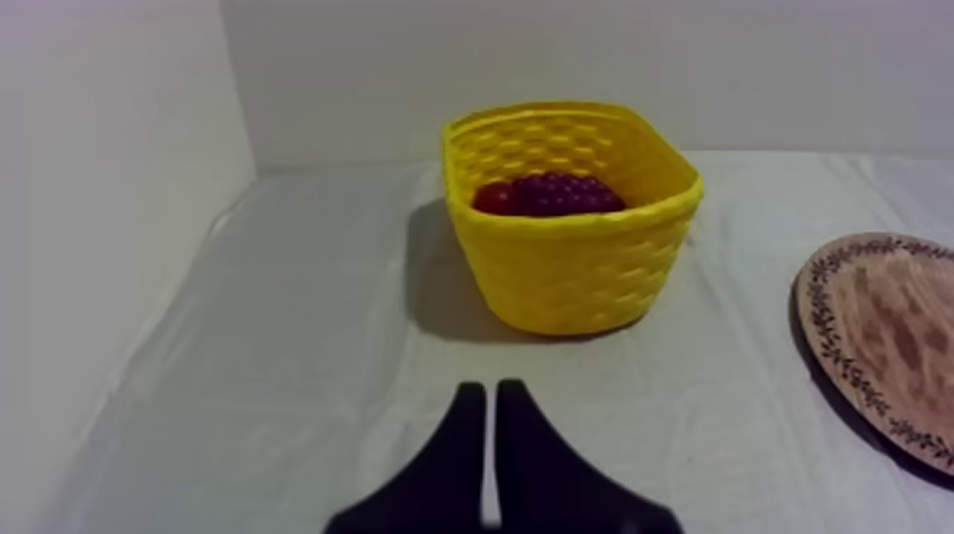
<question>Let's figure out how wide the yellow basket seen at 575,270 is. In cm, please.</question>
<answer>Approximately 17.0 centimetres</answer>
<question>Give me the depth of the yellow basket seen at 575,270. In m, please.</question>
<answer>Approximately 0.376 metres</answer>
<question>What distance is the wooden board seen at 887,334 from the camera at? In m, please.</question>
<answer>Approximately 0.369 metres</answer>
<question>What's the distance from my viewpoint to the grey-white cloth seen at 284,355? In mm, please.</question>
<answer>Approximately 439 millimetres</answer>
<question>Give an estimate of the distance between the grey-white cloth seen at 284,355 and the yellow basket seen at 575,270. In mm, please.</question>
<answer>Approximately 248 millimetres</answer>
